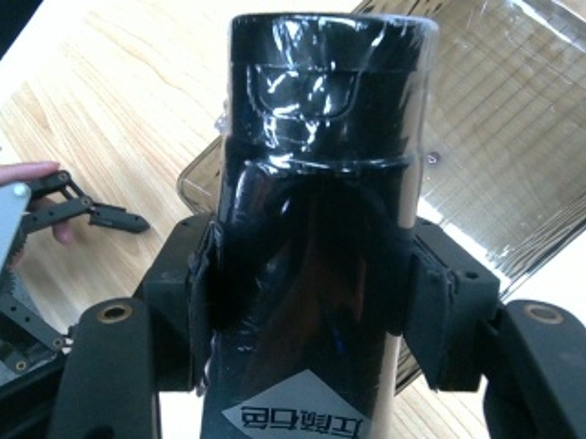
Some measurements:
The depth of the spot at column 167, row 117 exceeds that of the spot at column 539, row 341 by 25.9 centimeters.
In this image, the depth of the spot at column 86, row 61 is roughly 35.2 centimeters.
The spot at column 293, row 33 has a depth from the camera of 6.3 centimeters.
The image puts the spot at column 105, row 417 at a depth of 4.7 centimeters.
